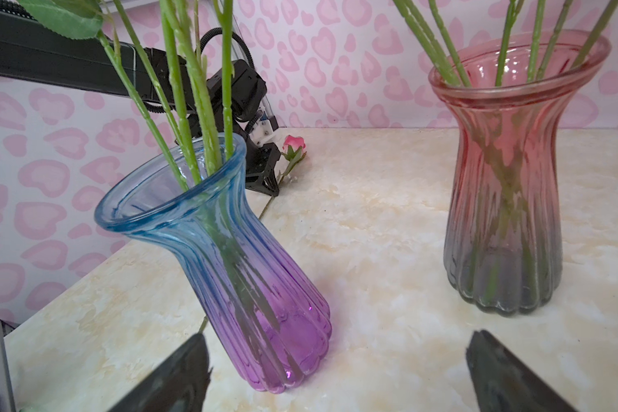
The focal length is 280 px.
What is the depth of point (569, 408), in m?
0.063
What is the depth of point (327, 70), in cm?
70.1
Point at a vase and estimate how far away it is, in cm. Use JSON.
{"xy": [264, 306], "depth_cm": 22.3}
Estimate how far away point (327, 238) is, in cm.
42.7
